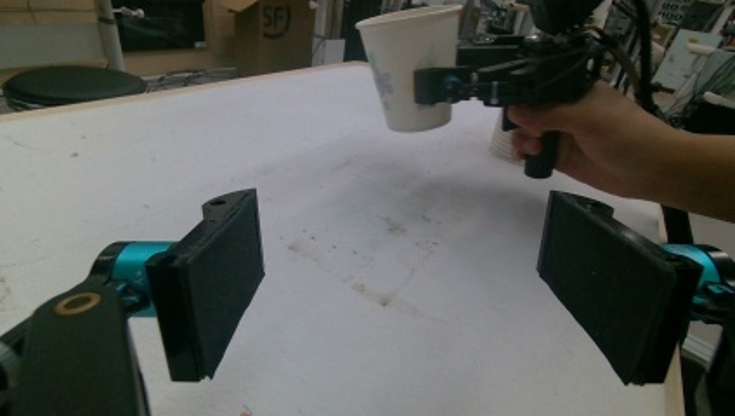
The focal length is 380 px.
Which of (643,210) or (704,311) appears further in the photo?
(643,210)

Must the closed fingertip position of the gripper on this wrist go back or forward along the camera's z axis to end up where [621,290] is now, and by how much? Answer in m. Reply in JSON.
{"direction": "back", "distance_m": 0.038}

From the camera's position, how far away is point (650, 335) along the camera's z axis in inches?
2.66

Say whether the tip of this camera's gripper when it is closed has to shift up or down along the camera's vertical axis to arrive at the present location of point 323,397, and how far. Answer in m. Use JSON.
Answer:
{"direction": "down", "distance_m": 0.075}

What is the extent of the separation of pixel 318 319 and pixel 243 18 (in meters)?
2.782

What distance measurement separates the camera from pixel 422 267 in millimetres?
244

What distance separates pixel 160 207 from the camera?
0.258 m

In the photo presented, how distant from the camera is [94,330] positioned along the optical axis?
0.172 feet

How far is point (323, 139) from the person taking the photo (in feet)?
1.292

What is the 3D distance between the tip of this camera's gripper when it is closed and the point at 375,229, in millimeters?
159

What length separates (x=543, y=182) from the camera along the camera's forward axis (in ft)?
1.257

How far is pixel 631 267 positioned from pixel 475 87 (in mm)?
197

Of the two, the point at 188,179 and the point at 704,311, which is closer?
the point at 704,311

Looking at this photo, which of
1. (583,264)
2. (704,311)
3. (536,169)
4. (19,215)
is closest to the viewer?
(704,311)

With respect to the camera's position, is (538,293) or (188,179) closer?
(538,293)

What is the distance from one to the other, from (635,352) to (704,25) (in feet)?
11.767

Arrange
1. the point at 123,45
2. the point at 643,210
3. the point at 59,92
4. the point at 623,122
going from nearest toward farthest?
the point at 623,122 < the point at 643,210 < the point at 59,92 < the point at 123,45

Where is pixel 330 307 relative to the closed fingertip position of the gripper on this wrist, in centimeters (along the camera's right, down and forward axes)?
(-3.0, 4.7, 9.2)

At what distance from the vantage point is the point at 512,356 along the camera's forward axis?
0.640 feet

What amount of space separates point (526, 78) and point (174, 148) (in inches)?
11.41

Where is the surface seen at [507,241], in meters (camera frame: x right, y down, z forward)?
(0.105, 0.026, 0.285)

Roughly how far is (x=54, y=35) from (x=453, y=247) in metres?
1.986

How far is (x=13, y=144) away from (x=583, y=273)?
0.402 m

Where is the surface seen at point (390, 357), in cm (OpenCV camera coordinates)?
(1.1, 7.4, 18.4)

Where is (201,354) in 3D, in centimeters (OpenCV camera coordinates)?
(-3.1, 2.7, 6.9)

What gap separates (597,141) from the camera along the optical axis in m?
0.268

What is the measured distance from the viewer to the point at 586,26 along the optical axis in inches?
10.06
